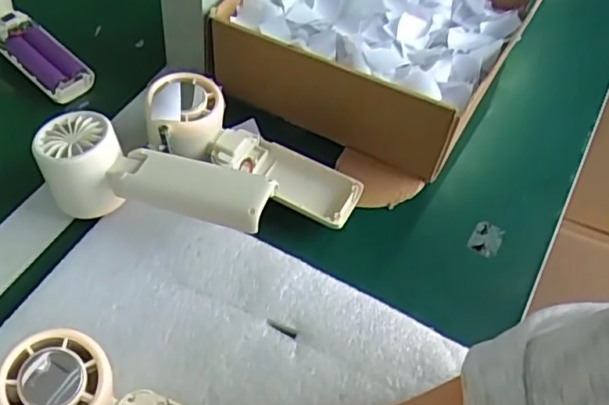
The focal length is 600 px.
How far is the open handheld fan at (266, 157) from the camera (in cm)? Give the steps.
Opposite edges: (146, 98), (360, 193)
Actual size ~ 16.7 cm
Size in the image = sqrt((360 - 146)**2 + (193 - 98)**2) = 234 px
Distance from the camera = focal length * actual size / size in the image = 600 * 16.7 / 234 = 42.8 cm
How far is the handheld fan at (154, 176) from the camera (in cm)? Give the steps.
Opposite edges: (32, 144), (257, 231)
Actual size ~ 16.2 cm
Size in the image = sqrt((257 - 32)**2 + (231 - 144)**2) = 241 px
Distance from the camera = focal length * actual size / size in the image = 600 * 16.2 / 241 = 40.3 cm
